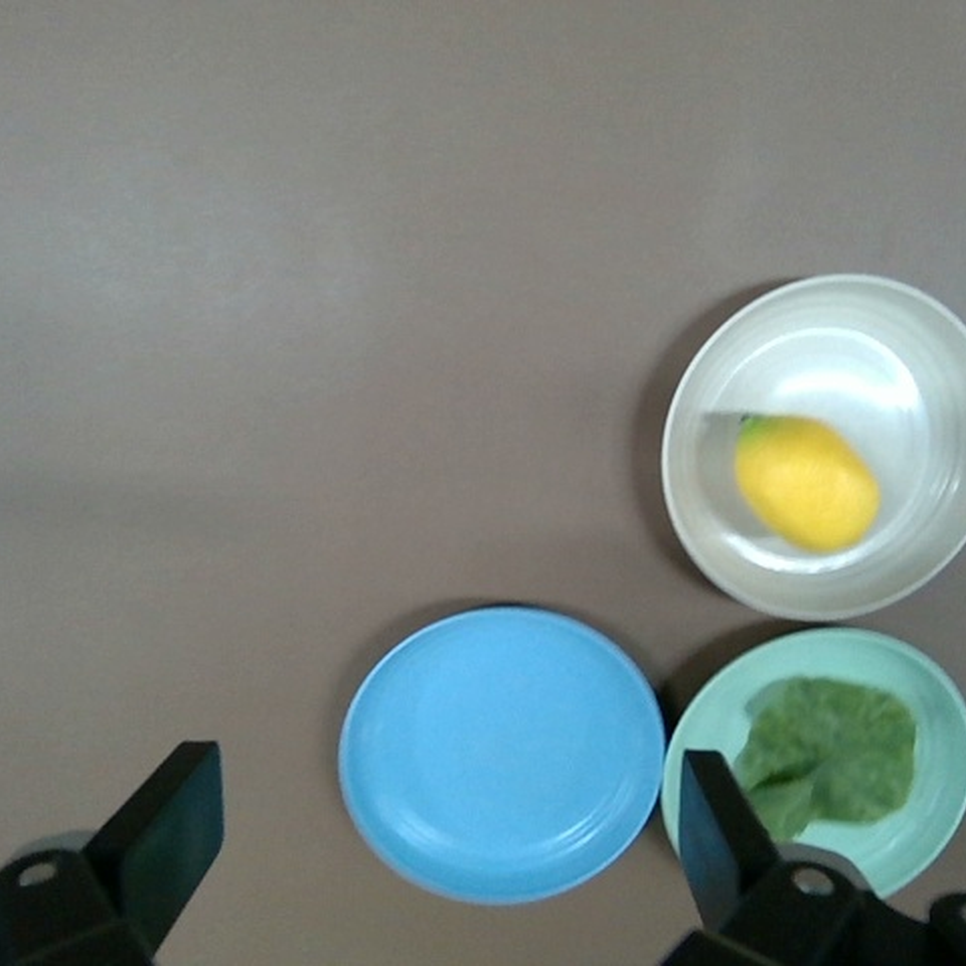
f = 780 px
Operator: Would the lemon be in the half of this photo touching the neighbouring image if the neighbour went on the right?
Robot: yes
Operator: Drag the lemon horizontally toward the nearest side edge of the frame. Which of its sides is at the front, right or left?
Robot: right
